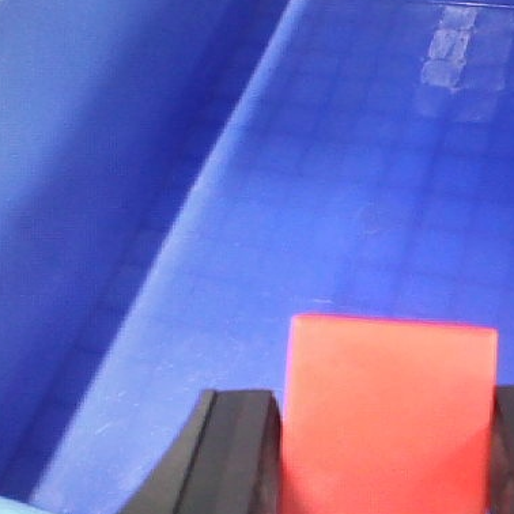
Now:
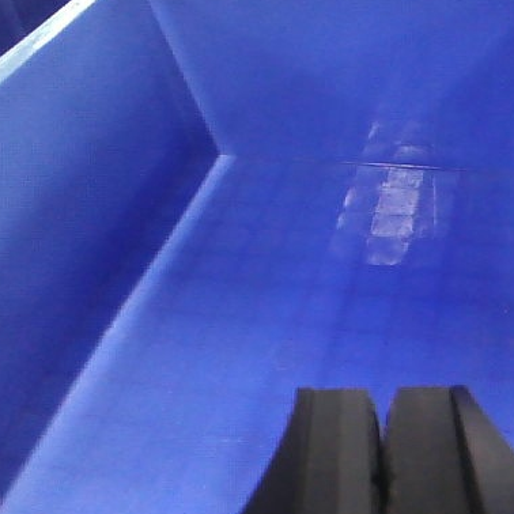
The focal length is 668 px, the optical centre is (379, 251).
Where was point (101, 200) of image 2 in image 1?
[177, 48]
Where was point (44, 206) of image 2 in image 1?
[122, 57]
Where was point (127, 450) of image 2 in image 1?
[222, 307]
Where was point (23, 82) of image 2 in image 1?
out of view
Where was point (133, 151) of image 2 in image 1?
out of view
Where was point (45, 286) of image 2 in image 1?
[130, 141]
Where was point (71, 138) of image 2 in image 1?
out of view
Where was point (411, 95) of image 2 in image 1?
out of view
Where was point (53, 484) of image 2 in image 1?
[156, 336]
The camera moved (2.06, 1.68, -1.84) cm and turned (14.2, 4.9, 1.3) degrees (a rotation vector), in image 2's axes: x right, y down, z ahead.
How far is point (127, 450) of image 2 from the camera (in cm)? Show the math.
Same point in image 1: (222, 307)
Lens distortion: small
With the camera's turn undone = (222, 307) rotated by (-14.2, -4.9, -1.3) degrees = (153, 489)
Shift in y = 489 - 450 = 39 px
Pixels from centre = 489 - 251 = 238 px
Depth = (focal length * move down - pixels from centre * move ahead) / shift = (668 * 1.68 - 238 * (-1.84)) / 39 = (1122.24 - (-437.92)) / 39 = 1560.16 / 39 = 40.0 cm
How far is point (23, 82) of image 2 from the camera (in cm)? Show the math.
Same point in image 1: out of view, so can't triangulate
Depth by eye ~ 41.0 cm
